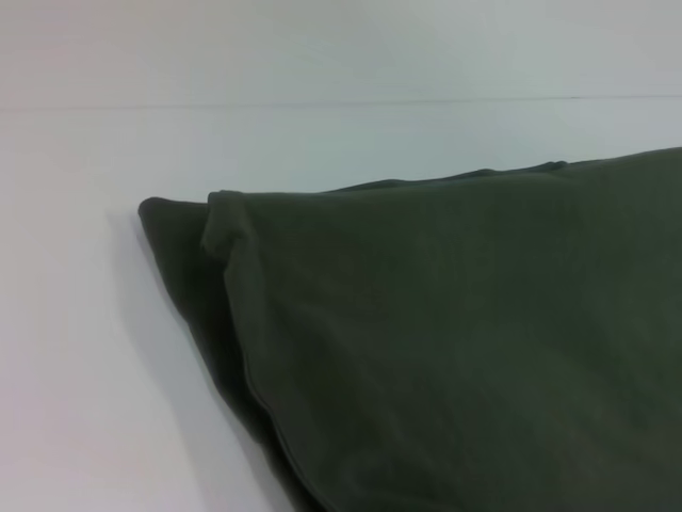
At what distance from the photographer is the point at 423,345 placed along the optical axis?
0.886 feet

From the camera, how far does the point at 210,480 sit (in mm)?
209

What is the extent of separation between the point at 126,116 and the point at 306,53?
150mm

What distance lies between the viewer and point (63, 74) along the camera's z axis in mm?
344

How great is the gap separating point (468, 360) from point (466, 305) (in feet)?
0.10

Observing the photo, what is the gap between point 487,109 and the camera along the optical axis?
1.485ft

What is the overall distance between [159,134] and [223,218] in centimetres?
7.7

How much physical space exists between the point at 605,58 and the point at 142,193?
18.59 inches

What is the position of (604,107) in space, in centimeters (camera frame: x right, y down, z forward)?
(21.2, -12.0, 51.2)

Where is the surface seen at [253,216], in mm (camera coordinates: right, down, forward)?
(-36, -20, 290)

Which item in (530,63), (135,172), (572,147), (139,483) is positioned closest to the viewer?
(139,483)

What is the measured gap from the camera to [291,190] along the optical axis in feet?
1.07

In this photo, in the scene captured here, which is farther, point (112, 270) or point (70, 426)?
point (112, 270)

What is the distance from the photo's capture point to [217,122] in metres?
0.35

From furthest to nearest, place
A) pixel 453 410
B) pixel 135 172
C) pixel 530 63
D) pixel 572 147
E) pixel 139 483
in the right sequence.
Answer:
pixel 530 63 > pixel 572 147 > pixel 135 172 > pixel 453 410 > pixel 139 483

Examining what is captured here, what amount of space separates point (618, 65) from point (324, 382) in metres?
0.48

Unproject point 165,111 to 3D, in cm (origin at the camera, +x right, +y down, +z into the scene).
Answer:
(-8.9, -7.9, 34.6)

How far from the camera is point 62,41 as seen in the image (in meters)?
0.37

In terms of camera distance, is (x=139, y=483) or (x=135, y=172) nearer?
(x=139, y=483)

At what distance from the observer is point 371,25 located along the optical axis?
1.638 feet

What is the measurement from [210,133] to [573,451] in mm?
230

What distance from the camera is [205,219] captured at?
286 mm

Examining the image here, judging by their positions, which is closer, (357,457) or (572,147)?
(357,457)
